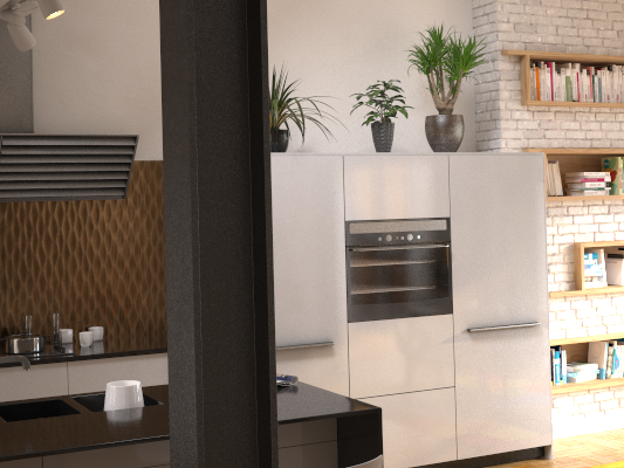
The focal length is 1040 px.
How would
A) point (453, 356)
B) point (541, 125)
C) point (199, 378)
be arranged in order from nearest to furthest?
point (199, 378)
point (453, 356)
point (541, 125)

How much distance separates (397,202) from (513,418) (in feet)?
5.29

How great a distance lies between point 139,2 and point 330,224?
71.4 inches

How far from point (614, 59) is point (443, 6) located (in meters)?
1.35

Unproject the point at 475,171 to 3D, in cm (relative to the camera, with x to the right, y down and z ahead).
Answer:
(103, -39, 651)

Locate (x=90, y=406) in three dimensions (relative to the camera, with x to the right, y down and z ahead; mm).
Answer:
(-941, 733, 4456)

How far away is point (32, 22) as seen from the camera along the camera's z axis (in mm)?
6031

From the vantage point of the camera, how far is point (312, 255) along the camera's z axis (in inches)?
236

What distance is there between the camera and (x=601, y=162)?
26.2 ft

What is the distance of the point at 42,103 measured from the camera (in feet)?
19.9

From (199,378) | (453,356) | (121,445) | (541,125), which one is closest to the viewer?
(199,378)

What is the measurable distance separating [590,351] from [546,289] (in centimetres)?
131

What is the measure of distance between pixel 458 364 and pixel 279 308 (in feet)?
4.21

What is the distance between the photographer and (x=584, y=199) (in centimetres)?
744

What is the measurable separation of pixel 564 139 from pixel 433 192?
1592 mm

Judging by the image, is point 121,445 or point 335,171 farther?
point 335,171

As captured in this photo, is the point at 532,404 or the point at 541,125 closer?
the point at 532,404

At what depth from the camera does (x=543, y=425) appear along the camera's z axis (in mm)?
6765

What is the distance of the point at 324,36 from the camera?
689cm

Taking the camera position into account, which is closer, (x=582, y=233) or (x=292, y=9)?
(x=292, y=9)

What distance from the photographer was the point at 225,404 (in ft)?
5.58

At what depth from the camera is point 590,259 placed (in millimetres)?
7653

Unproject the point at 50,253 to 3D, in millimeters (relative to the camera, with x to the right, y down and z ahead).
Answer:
(-1532, 112, 6107)
